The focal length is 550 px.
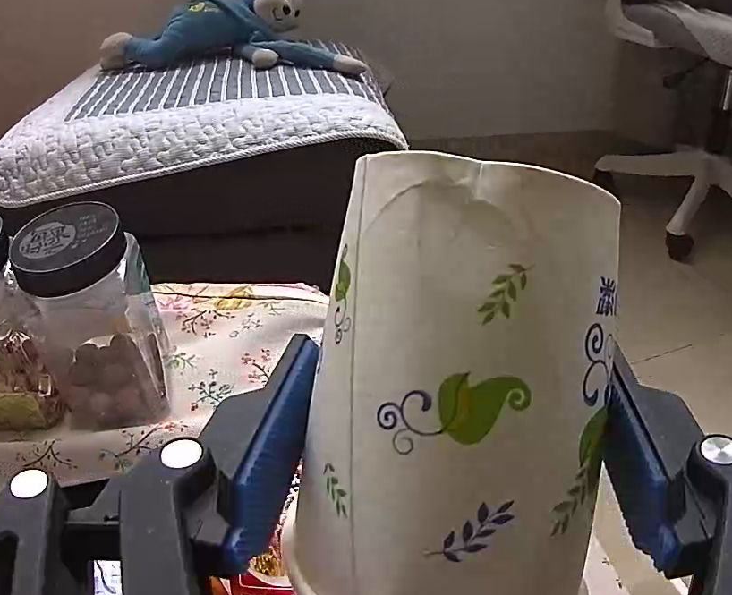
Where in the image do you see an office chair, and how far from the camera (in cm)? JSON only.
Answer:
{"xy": [721, 37], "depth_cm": 74.8}

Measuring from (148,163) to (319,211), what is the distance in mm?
220

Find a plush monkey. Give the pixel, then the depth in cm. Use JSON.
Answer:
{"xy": [230, 20], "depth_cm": 82.6}

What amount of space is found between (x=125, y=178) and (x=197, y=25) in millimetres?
370

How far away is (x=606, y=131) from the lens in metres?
1.402

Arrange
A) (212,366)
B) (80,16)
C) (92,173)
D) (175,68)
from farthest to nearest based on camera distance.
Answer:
(80,16), (175,68), (92,173), (212,366)

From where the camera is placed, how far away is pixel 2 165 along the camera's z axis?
1.962 ft

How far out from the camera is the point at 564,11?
1.180 m

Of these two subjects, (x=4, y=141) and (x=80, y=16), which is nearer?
(x=4, y=141)

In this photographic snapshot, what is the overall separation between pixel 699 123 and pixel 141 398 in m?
1.454

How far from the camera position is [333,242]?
0.721 metres

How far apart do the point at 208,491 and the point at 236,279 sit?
660 mm

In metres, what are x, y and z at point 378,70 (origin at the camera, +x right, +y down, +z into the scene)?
(0.016, -0.450, 1.036)

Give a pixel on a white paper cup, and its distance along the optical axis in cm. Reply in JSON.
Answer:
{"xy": [463, 405], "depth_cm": 8.6}

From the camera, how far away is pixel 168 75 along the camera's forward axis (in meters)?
0.791

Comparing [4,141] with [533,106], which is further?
[533,106]

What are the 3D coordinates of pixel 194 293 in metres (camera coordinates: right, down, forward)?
(-0.173, 0.000, 0.539)

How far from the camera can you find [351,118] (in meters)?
0.632

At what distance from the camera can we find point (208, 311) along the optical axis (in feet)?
1.697

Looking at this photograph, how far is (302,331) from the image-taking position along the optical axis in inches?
20.01
